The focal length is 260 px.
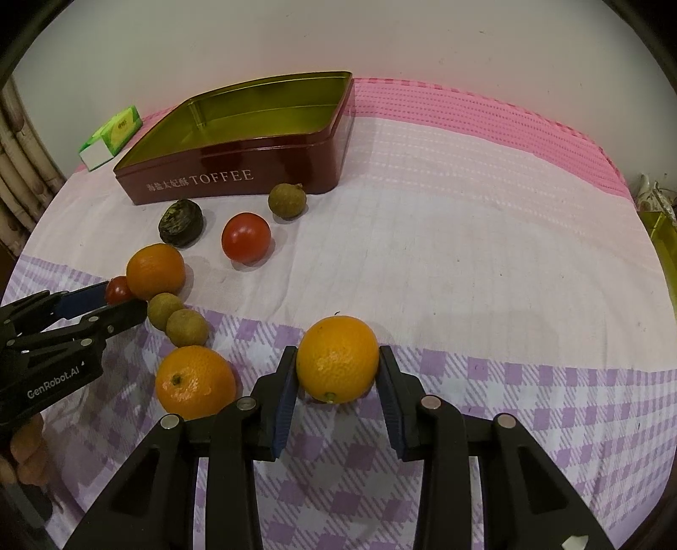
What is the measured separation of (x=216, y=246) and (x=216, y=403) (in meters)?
0.113

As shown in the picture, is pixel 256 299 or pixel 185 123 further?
pixel 185 123

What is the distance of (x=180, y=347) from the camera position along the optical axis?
0.111 metres

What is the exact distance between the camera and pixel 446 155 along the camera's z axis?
0.207 metres

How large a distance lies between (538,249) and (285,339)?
0.615 feet

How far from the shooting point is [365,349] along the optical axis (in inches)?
4.10

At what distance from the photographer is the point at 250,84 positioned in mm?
245

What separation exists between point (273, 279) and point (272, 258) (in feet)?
0.050

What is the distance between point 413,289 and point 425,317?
0.70 inches

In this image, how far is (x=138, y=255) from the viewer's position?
0.418 feet

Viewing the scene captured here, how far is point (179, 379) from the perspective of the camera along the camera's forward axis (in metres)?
0.096

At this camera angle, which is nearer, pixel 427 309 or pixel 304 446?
pixel 304 446

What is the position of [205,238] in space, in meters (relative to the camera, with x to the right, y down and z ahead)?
(-0.099, -0.036, 0.176)

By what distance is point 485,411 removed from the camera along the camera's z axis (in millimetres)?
109

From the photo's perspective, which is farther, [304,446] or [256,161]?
[256,161]

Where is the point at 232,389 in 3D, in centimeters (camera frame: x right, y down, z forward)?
(-5.0, 4.8, 10.9)

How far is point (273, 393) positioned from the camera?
8.5cm

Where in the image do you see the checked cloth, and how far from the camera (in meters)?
[529,380], 0.112 meters
